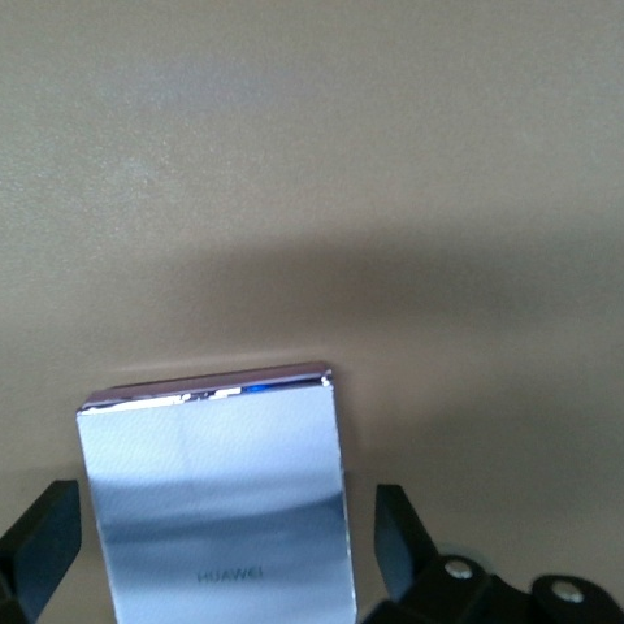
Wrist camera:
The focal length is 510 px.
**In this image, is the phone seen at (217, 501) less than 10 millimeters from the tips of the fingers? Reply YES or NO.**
NO

